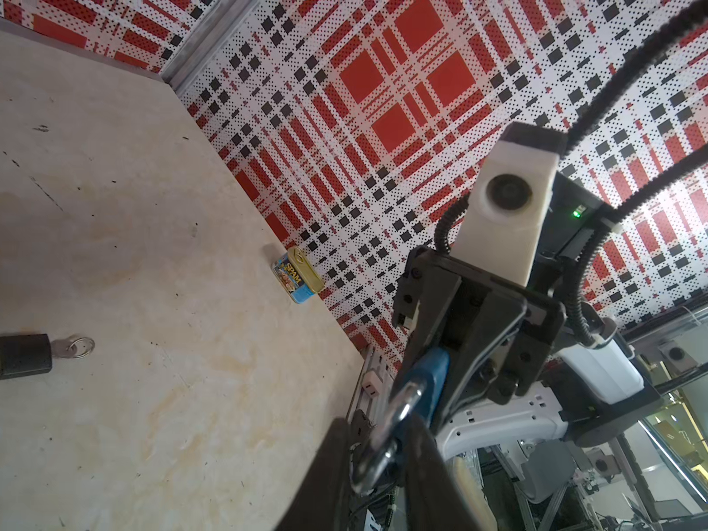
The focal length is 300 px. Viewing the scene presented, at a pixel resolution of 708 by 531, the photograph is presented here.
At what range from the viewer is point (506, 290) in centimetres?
16.8

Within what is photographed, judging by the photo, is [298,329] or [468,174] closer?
[298,329]

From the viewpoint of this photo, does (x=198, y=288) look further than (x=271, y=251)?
No

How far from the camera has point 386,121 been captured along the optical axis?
2.058 feet

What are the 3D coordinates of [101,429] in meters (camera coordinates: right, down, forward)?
(-0.222, 0.135, 0.285)

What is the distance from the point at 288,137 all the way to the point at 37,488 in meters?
0.619

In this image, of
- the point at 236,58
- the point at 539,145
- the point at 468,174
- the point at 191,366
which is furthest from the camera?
the point at 236,58

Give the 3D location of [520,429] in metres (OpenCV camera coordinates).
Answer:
(0.235, 0.215, 0.405)

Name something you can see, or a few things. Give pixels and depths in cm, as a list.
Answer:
- steel shackle (400, 409): 9.9 cm

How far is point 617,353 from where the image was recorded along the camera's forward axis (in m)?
0.315

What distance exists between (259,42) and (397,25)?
0.954 ft

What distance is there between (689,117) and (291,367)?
0.835 meters

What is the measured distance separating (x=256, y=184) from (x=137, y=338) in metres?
0.465

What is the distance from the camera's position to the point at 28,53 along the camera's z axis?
420mm

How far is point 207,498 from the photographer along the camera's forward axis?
31.8 cm

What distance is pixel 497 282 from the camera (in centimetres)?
17.7

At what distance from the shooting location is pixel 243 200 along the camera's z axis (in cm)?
64.7

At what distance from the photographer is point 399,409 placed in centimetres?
10.0
